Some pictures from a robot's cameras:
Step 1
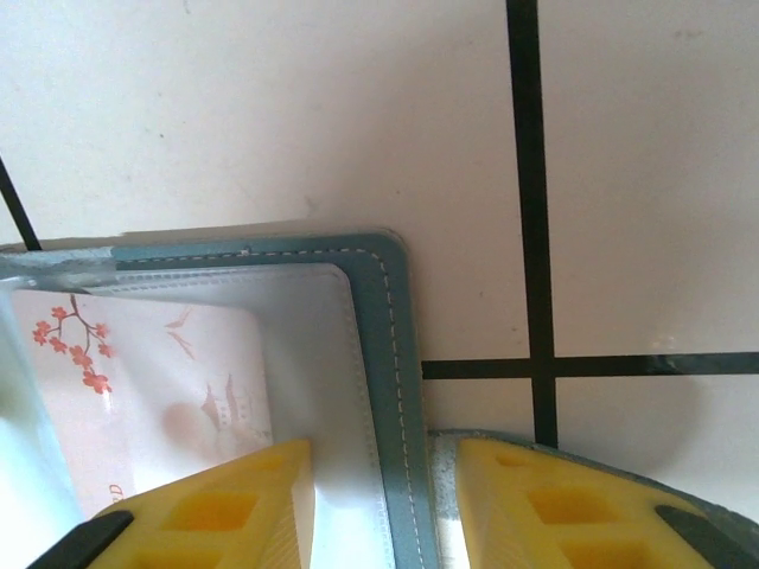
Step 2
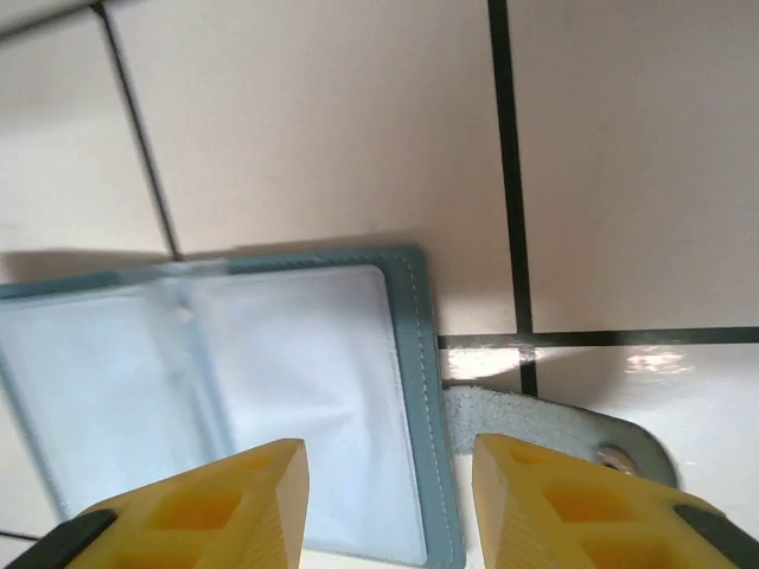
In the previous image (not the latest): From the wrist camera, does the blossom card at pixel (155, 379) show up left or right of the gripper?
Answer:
Left.
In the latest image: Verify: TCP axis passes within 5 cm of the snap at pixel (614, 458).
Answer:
No.
